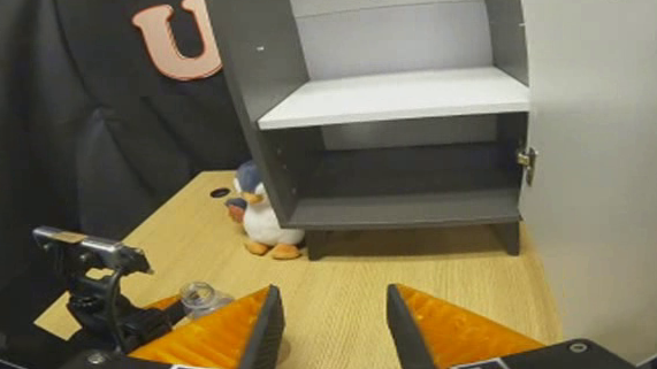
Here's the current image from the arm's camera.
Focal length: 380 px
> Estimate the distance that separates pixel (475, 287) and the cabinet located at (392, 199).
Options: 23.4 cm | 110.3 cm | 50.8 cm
23.4 cm
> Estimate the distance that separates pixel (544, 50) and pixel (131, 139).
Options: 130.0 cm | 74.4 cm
130.0 cm
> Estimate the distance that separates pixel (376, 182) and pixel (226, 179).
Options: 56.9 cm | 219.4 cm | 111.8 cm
56.9 cm
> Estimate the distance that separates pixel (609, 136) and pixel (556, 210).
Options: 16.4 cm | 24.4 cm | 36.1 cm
16.4 cm
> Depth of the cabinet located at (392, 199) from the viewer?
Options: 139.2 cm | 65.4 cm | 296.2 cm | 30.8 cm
65.4 cm
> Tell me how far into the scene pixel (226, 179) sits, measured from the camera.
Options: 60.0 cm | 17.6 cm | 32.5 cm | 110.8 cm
110.8 cm
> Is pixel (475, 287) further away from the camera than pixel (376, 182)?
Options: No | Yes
No
